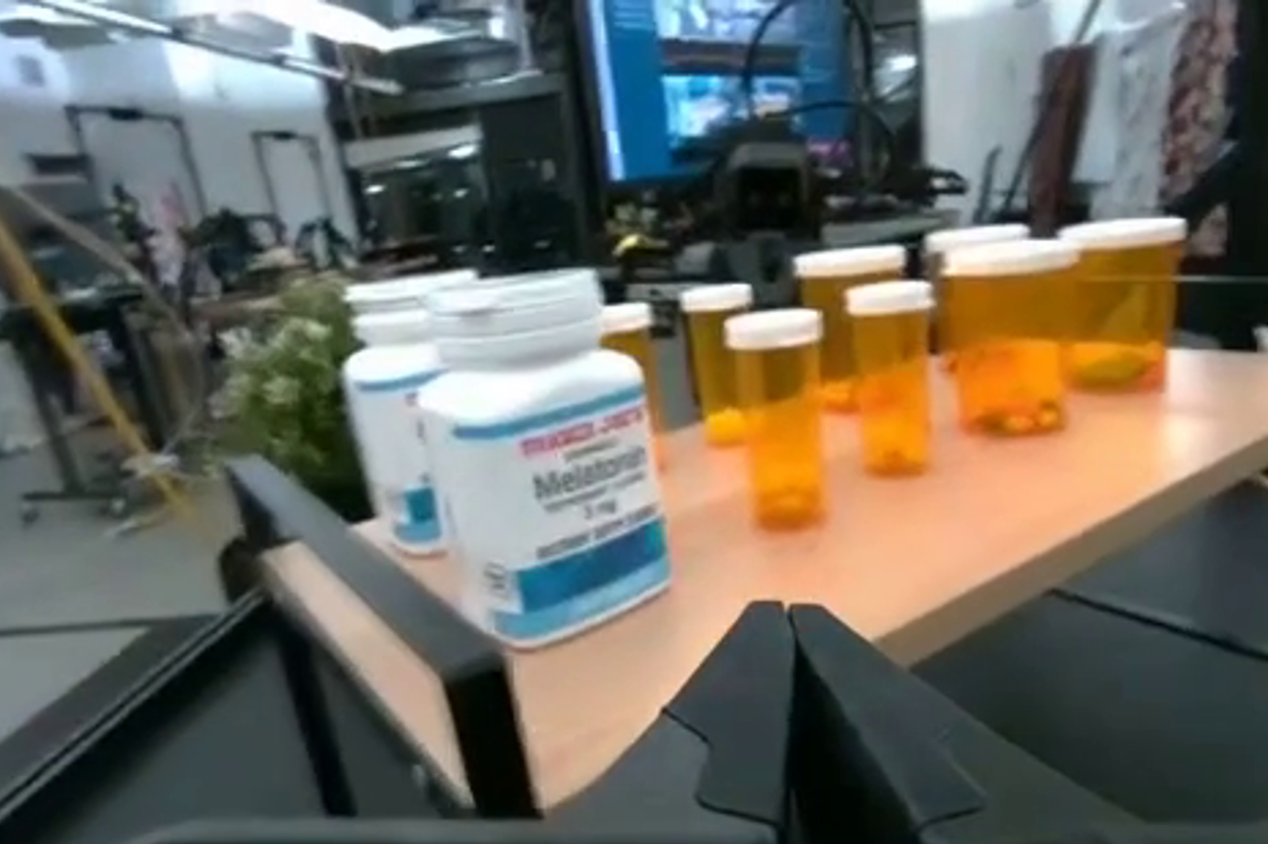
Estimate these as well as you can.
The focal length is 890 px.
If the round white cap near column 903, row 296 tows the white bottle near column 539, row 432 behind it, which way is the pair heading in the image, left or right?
right
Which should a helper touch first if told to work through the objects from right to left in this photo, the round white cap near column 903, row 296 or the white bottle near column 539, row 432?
the round white cap
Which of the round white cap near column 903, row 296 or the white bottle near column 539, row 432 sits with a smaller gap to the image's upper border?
the round white cap
